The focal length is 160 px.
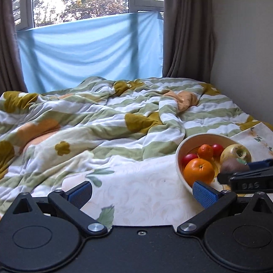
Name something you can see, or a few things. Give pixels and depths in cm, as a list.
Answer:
- large round orange [198,172]: 25.1 cm
- pale floral cloth [142,189]: 28.1 cm

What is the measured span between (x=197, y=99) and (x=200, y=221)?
95.8cm

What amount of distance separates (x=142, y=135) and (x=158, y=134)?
3.89 inches

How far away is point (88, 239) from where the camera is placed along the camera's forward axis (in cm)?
5.1

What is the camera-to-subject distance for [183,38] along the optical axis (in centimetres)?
109.2

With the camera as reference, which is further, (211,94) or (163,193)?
(211,94)

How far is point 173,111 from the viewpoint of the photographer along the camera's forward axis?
0.741m

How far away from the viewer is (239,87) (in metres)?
0.963

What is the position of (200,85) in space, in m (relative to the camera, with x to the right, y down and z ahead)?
(0.492, -0.403, 1.092)

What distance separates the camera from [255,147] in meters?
0.352

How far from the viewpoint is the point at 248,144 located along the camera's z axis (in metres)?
0.364

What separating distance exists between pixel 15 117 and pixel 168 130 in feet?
2.743

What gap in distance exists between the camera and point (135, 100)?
0.927 m

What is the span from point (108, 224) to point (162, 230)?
0.207 metres

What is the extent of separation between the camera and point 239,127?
627 mm

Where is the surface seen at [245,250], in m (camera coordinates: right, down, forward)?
(0.041, 0.042, 0.035)

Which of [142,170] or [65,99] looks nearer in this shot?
[142,170]

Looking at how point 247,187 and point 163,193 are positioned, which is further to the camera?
point 163,193
